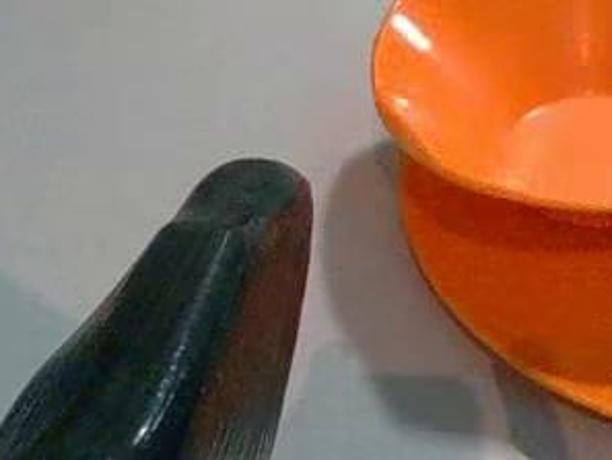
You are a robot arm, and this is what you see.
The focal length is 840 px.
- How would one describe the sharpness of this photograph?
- Somewhat soft and slightly blurred
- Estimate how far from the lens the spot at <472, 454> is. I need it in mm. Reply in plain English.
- The spot at <472, 454> lies at roughly 252 millimeters from the camera.
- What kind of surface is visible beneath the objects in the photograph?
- A plain, pale grey surface
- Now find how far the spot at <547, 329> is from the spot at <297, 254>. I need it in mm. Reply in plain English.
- Measured point to point, the spot at <297, 254> and the spot at <547, 329> are 196 millimeters apart.
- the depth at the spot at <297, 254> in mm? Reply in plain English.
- The camera sees the spot at <297, 254> at a depth of 99 millimeters.
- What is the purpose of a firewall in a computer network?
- A firewall monitors network traffic and blocks connections that its security rules do not permit.
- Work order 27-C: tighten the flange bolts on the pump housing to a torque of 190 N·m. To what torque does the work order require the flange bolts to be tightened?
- 190 N·m
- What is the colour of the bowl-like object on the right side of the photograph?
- Bright orange
